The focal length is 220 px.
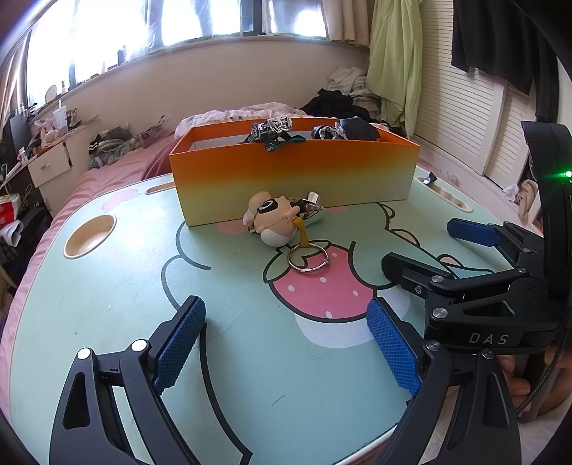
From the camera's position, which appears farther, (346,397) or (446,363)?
(346,397)

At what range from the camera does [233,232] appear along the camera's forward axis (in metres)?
0.16

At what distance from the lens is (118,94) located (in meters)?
0.75

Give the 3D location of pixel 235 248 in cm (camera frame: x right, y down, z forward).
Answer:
(-3.0, 0.2, 14.7)

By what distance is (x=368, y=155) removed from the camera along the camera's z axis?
162 mm

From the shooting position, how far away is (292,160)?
151 mm

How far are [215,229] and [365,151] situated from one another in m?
0.13

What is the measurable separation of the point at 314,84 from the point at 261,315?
1344 millimetres

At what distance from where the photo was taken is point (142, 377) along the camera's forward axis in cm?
5.0

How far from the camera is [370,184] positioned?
180 mm

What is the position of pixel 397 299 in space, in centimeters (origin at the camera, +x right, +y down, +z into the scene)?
(6.8, 3.2, 11.4)

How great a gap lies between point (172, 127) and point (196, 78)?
0.31m

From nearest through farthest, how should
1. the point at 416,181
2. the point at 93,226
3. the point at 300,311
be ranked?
1. the point at 300,311
2. the point at 93,226
3. the point at 416,181

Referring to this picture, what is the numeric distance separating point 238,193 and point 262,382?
0.12 metres

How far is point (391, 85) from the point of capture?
2.541 ft

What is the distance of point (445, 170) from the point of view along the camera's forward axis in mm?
774

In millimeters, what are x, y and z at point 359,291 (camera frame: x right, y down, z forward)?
(45, 27, 120)

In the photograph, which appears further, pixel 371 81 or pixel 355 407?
pixel 371 81

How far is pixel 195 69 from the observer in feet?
2.71

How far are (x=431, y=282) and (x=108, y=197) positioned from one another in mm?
335

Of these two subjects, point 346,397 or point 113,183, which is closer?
point 346,397

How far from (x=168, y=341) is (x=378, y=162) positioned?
0.628 feet

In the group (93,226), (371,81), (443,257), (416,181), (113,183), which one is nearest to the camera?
(443,257)
